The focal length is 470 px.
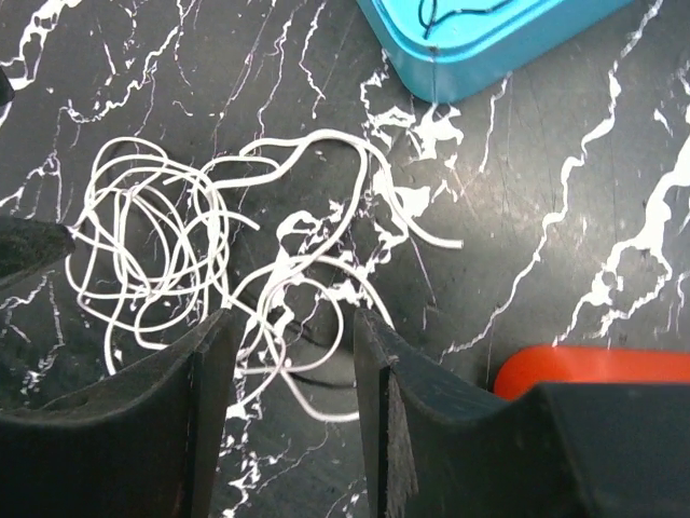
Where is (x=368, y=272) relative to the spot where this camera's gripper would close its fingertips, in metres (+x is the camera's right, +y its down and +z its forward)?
(0.027, -0.013, 0.071)

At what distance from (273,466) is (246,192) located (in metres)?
0.139

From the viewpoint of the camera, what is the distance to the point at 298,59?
22.1 cm

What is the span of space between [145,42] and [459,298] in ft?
0.668

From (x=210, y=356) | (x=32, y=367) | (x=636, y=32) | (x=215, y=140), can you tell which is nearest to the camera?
(x=210, y=356)

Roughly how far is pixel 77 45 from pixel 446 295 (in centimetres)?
23.4

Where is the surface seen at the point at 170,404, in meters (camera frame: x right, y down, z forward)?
(-0.030, 0.025, 0.078)

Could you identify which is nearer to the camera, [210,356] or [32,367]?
[210,356]

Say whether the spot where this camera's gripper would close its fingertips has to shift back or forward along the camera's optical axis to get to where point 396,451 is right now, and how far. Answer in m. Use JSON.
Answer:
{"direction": "back", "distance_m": 0.074}

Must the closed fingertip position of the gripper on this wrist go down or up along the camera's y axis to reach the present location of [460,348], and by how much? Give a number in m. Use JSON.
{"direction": "down", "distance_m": 0.021}

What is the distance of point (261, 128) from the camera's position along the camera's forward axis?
227mm

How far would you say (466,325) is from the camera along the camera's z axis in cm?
21.2

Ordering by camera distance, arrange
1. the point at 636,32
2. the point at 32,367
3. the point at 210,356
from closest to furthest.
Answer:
the point at 210,356, the point at 636,32, the point at 32,367

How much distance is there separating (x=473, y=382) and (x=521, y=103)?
0.404 feet

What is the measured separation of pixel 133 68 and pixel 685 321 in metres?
0.281

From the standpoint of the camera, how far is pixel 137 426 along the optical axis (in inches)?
2.49

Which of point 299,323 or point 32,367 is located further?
point 32,367

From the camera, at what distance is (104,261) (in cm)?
24.8

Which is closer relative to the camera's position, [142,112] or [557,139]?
[557,139]

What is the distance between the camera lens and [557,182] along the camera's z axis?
202 millimetres

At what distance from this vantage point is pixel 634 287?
19.8 cm

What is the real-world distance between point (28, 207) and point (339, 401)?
20.6 cm

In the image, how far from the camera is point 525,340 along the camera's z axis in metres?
0.208

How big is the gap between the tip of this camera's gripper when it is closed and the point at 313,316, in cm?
7.8

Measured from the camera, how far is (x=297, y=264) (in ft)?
0.741

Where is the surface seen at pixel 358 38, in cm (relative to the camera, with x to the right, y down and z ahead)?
(0.6, -10.1, 21.5)

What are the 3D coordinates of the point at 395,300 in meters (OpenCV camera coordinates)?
(0.023, 0.019, 0.218)
